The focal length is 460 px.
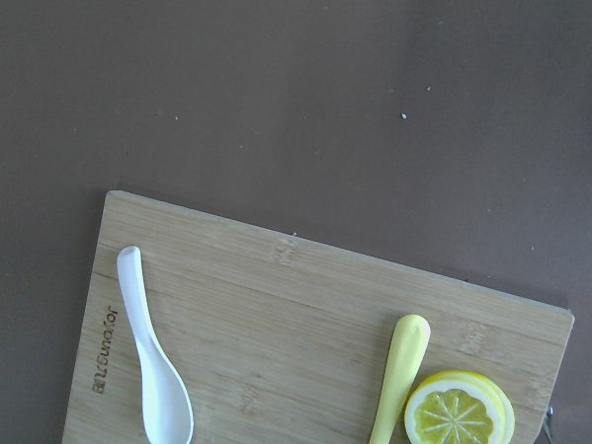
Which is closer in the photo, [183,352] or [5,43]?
[183,352]

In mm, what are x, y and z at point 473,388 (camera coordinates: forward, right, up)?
(279, 109, -102)

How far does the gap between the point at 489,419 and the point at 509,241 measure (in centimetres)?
11.2

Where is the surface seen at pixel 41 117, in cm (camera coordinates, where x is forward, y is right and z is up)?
(36.9, -20.6, 8.4)

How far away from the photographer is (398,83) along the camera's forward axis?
304 millimetres

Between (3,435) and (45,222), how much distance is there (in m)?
0.194

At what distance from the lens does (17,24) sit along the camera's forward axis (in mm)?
367

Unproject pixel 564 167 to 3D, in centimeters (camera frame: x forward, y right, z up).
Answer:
(28.5, 17.0, 3.5)

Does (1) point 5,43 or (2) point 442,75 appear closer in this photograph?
(2) point 442,75

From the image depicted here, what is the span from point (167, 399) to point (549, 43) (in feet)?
1.144

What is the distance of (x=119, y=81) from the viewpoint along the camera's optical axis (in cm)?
35.1

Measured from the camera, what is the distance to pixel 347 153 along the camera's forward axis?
1.035 ft

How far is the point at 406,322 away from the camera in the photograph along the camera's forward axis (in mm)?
290

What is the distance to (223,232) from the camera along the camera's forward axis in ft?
1.056

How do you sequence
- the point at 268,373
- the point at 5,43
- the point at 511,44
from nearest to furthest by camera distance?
1. the point at 511,44
2. the point at 268,373
3. the point at 5,43

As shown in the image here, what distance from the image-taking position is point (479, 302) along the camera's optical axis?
28.8 centimetres

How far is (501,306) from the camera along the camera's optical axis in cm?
28.5

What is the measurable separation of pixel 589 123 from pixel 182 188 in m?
0.279

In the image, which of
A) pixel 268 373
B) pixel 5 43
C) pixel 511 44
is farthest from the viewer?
pixel 5 43

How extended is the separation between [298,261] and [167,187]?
119 millimetres

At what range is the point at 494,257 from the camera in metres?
0.299

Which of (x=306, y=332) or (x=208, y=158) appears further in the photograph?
(x=208, y=158)

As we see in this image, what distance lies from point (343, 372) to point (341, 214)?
0.108 m
